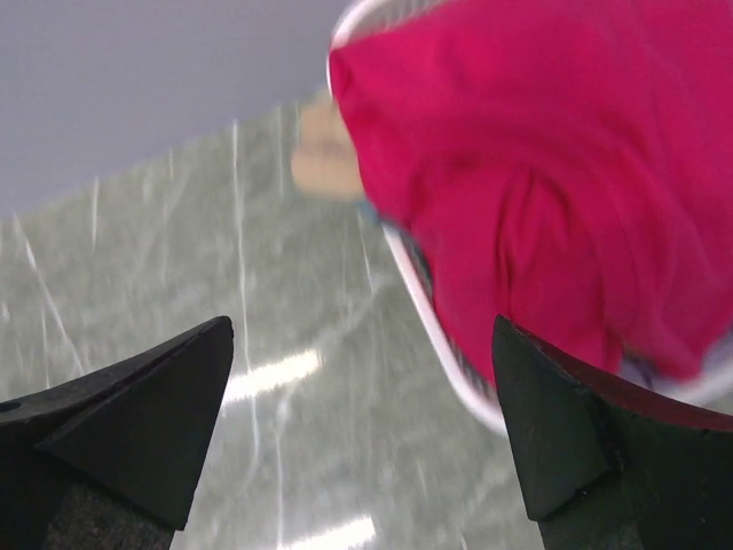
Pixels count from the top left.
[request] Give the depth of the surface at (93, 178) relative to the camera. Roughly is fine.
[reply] around 0.44 metres
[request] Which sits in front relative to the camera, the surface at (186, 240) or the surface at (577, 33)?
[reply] the surface at (577, 33)
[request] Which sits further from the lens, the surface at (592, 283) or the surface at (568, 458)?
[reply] the surface at (592, 283)
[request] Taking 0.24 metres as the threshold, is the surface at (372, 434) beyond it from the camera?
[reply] yes
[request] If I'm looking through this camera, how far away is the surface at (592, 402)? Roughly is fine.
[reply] around 0.08 metres
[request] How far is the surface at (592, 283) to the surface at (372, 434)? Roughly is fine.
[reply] around 0.23 metres
